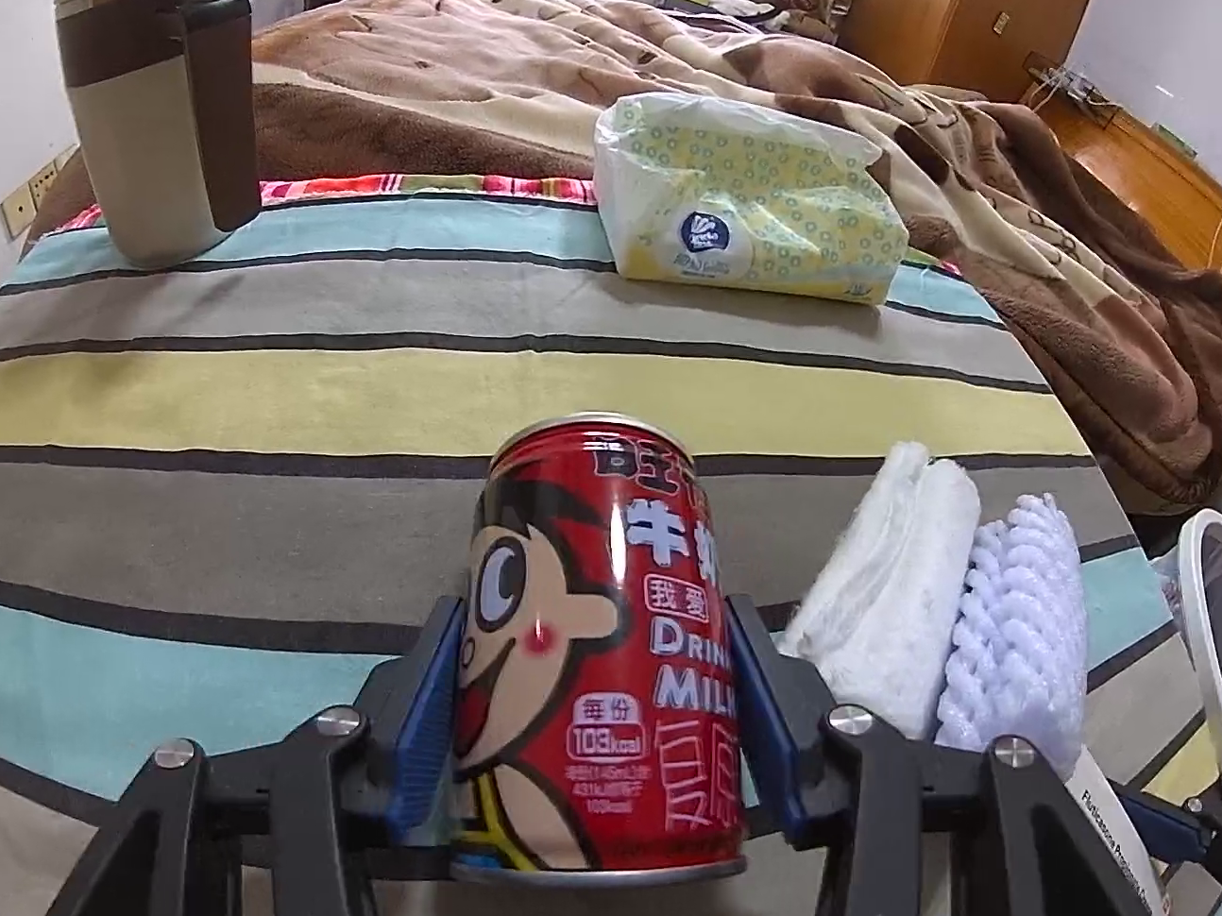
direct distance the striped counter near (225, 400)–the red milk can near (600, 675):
14 cm
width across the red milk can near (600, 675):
5 cm
